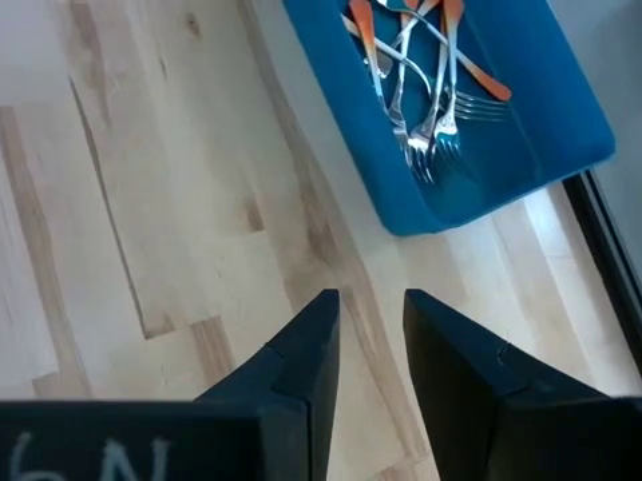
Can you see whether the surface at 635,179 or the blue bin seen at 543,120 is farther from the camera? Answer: The surface at 635,179.
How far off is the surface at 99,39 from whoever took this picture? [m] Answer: Roughly 0.284 m.
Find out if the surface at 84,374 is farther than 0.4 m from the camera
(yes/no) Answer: No.
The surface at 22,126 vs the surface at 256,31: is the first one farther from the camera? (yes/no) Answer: No.
